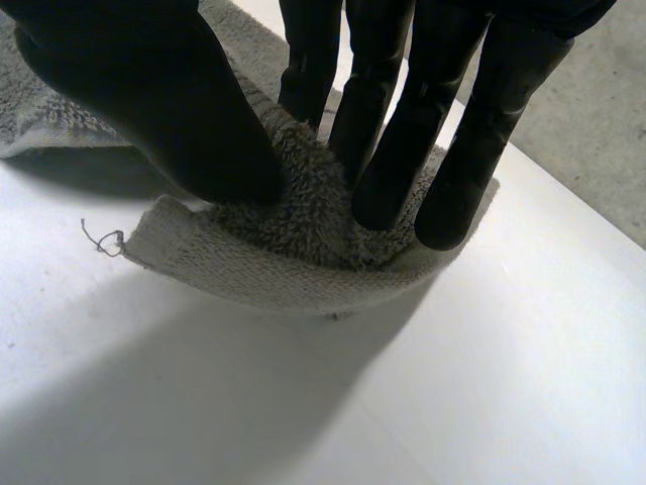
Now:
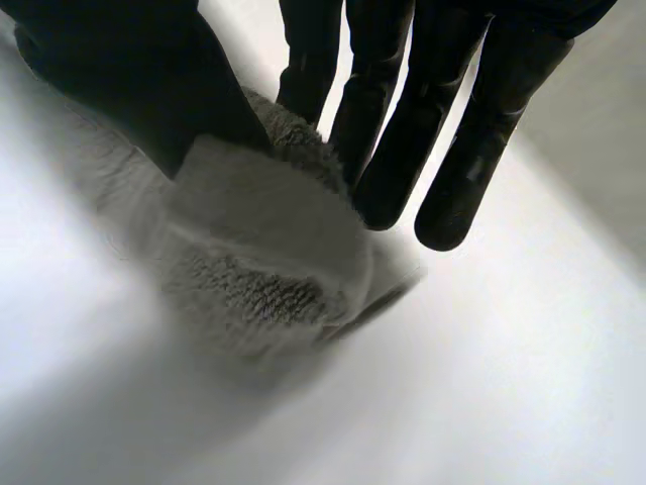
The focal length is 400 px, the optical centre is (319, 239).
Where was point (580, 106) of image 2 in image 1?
[548, 96]
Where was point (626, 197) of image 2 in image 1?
[609, 180]
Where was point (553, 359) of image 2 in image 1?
[599, 343]
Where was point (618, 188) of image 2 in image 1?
[600, 172]
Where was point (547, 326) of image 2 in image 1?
[581, 309]
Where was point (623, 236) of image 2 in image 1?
[614, 220]
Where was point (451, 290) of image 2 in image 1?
[473, 274]
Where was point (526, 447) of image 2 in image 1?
[607, 452]
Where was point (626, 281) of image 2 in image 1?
[634, 261]
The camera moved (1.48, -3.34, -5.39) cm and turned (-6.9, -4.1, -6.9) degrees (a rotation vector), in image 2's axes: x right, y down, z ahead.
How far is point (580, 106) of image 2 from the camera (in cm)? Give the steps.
Same point in image 1: (548, 96)
Lens distortion: small
Corrected for the turn = (548, 96) rotated by (6.9, 4.1, 6.9) degrees = (621, 64)
Parallax in y = 64 − 106 = -42 px
Pixels from centre = 64 − 239 = -175 px
Depth = (focal length × move down − pixels from centre × move ahead) ÷ parallax = (400 × (-3.34) − (-175) × (-5.39)) ÷ (-42) = (-1336 − 943.25) ÷ (-42) = -2279.25 ÷ (-42) = 54.3 cm
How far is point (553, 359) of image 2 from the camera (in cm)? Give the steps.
Same point in image 1: (599, 343)
Lens distortion: small
Corrected for the turn = (599, 343) rotated by (6.9, 4.1, 6.9) degrees = (622, 332)
Parallax in x = 622 − 553 = 69 px
Pixels from centre = 622 − 319 = 303 px
Depth = (focal length × move right − pixels from centre × move ahead) ÷ parallax = (400 × 1.48 − 303 × (-5.39)) ÷ 69 = (592 − (-1633.17)) ÷ 69 = 2225.17 ÷ 69 = 32.2 cm
